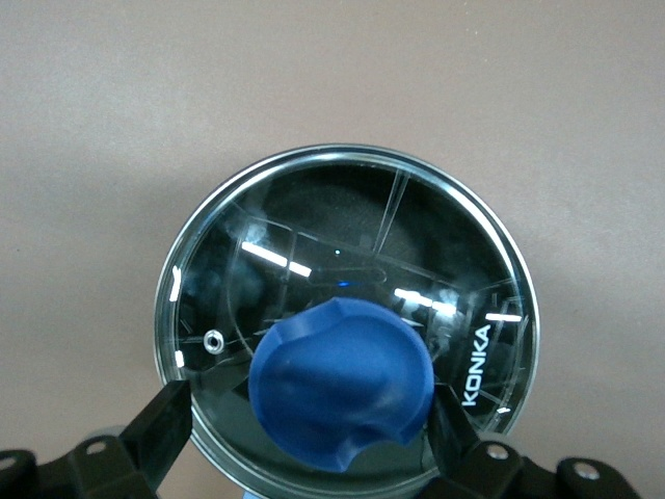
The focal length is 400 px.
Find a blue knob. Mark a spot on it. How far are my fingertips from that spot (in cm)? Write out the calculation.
Where the fingertips would meet: pixel (310, 406), depth ≈ 16.4 cm
Blue knob: pixel (343, 376), depth ≈ 13.0 cm
Ahead = object depth - fingertip depth = 13.0 - 16.4 = -3.4 cm
Right of the fingertips ≈ 1.3 cm
Down from the fingertips ≈ -2.3 cm
Straight-line distance = √(ahead² + right² + down²) = √((-3.4)² + 1.3² + (-2.3)²) = 4.3 cm
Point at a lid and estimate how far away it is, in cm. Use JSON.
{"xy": [319, 224], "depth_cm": 19.5}
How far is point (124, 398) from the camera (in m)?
0.277
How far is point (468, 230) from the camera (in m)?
0.178
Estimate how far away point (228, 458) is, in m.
0.185
